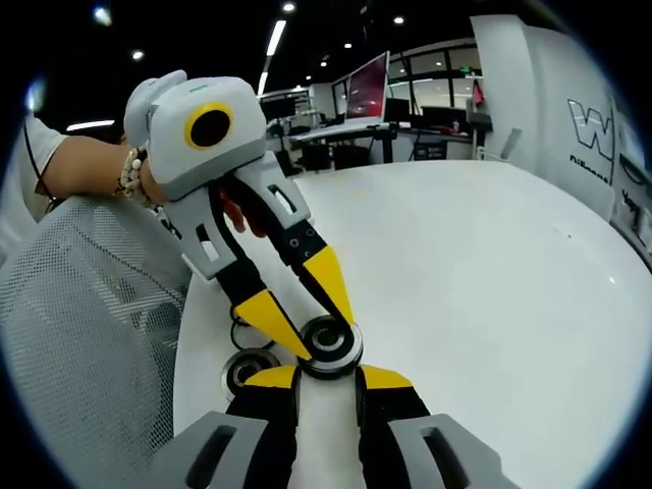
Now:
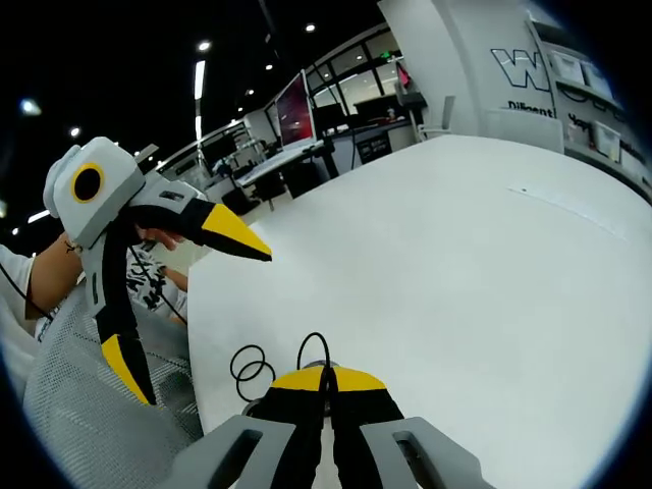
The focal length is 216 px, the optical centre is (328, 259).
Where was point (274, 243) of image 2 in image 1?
[313, 204]
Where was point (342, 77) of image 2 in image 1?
[417, 78]
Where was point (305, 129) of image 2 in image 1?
[373, 109]
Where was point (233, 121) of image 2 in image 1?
[298, 87]
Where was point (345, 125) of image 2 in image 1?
[408, 123]
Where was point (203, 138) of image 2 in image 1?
[264, 94]
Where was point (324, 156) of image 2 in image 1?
[384, 140]
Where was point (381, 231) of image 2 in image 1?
[426, 225]
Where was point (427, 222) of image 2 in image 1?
[473, 232]
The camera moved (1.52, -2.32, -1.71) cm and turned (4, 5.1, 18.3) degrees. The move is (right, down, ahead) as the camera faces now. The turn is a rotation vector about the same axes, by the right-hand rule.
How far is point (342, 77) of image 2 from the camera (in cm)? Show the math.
Same point in image 1: (417, 78)
Lens distortion: too large to triangulate
Depth by eye ≈ 257.7 cm
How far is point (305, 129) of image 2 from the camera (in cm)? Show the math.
Same point in image 1: (373, 109)
Lens distortion: too large to triangulate
Depth by eye ≈ 54.4 cm
